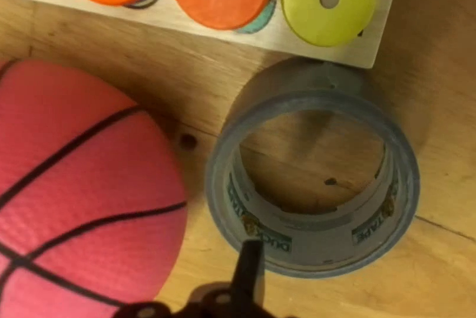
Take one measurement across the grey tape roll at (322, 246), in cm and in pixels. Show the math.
Actual size ≈ 8.7 cm
Opposite edges: (219, 228), (392, 118)
Apparent size = √((392 − 219)² + (228 − 118)²) = 205 px
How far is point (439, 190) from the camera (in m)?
0.234
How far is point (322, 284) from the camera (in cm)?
27.1
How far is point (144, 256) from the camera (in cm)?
17.2
